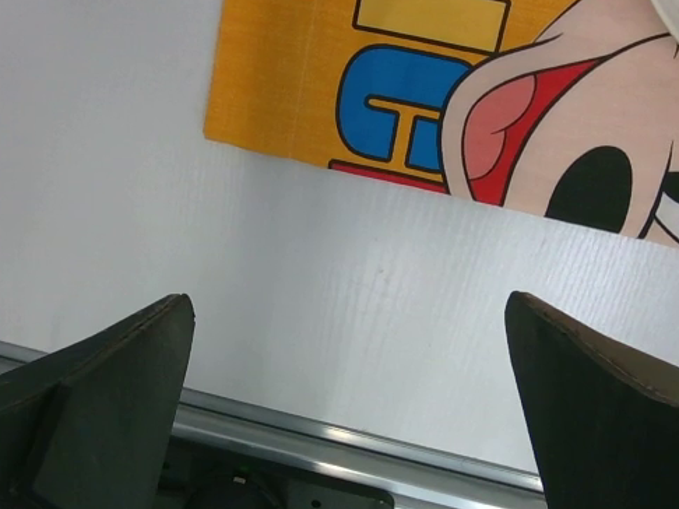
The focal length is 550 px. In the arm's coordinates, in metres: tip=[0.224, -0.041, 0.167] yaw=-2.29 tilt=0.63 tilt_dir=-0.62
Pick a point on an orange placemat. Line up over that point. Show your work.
Orange placemat: pixel (474, 51)
Going straight down, the gripper lands at: (371, 204)
Gap right in the picture ≈ 0.051 m
Gap up in the picture ≈ 0.079 m
Picture right, in the arm's axes = (cos(yaw), sin(yaw)) = (cos(-2.29), sin(-2.29)) = (-0.659, -0.752)
Picture up, in the arm's axes = (-sin(yaw), cos(yaw)) = (0.752, -0.659)
Move = gap right × picture right + gap up × picture up = 0.051 × (-0.659, -0.752) + 0.079 × (0.752, -0.659) = (0.026, -0.090) m
New position = tip + move = (0.224, -0.041) + (0.026, -0.090) = (0.250, -0.131) m
Distance to move = √(0.026² + (-0.090)²) = 0.094 m
Lined up to begin with (within 0.02 m)? 0.094 ≥ 0.02, so no
